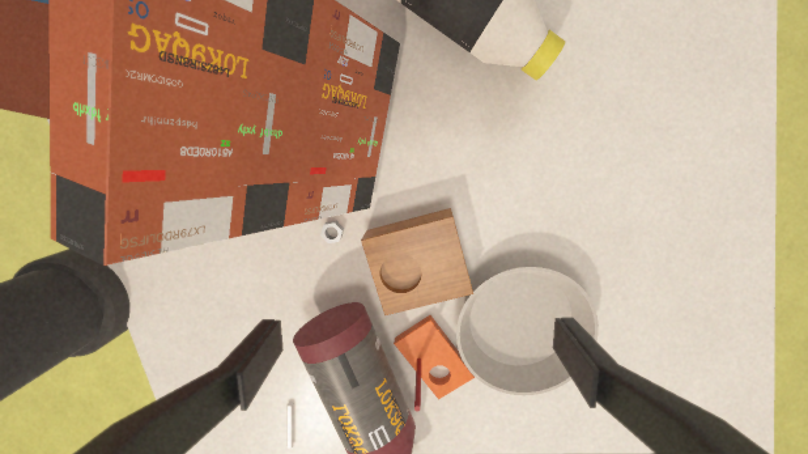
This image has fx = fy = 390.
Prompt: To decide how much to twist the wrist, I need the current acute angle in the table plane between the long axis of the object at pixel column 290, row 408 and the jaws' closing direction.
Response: ~86 deg.

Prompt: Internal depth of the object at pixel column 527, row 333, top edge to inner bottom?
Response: ~2.2 centimetres.

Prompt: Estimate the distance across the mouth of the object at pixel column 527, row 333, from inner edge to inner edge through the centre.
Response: ~10.8 centimetres.

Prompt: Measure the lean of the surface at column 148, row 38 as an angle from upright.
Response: ~22 deg.

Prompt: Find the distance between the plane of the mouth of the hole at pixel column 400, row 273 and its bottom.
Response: ~0.7 centimetres.

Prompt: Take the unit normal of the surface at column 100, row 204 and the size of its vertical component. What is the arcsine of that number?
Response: ~70 deg.

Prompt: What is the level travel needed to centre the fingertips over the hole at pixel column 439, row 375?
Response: ~13.9 centimetres.

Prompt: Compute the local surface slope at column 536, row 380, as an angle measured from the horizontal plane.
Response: ~65 deg.

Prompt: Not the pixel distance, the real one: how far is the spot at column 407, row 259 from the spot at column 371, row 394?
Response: ~10.5 centimetres.

